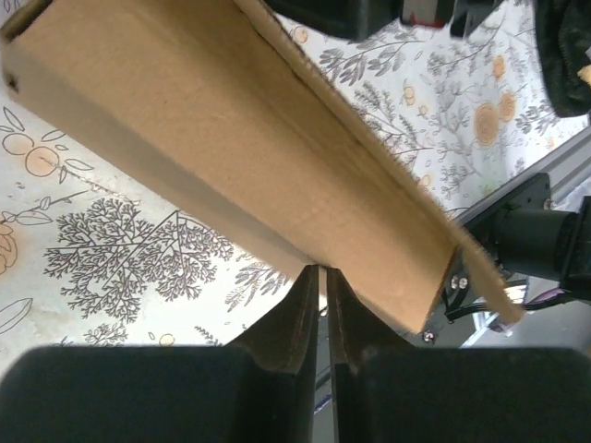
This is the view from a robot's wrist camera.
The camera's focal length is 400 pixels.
**Question:** Could you check which is nearer to the camera, the surface at 331,299 or the surface at 87,190?
**Answer:** the surface at 331,299

**Question:** Could you check which is nearer to the camera, the surface at 416,139 or the surface at 573,95?
**Answer:** the surface at 416,139

**Question:** Could you check which is nearer to the camera, the surface at 387,31 or the surface at 436,270?
**Answer:** the surface at 436,270

**Question:** What's the distance between the surface at 387,31 and the surface at 338,70?
**Answer:** 5.5 centimeters

**Question:** Checking: how far is the surface at 338,70 from my camera right now?
**Answer:** 25.3 centimeters

**Question:** What distance separates the surface at 87,190 from the surface at 573,95?
**Answer:** 45.4 centimeters

